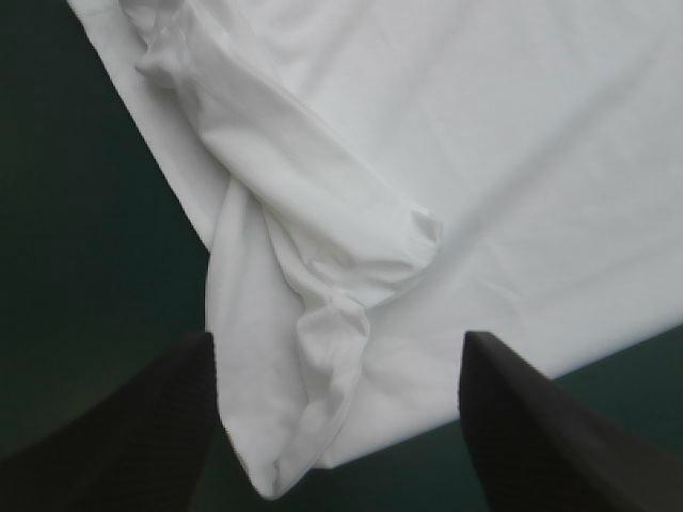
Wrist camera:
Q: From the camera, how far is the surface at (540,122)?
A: 29.6 centimeters
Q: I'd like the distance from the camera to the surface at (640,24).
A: 30.7 centimeters
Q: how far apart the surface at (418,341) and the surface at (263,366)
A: 8.0 centimeters
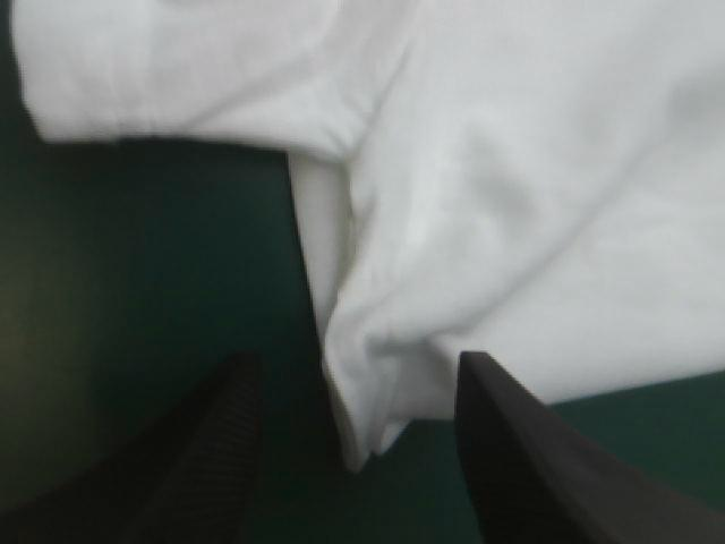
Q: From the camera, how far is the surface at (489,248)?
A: 13.5 centimeters
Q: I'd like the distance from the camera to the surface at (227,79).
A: 11.9 centimeters
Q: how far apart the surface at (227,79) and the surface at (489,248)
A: 7.1 centimeters
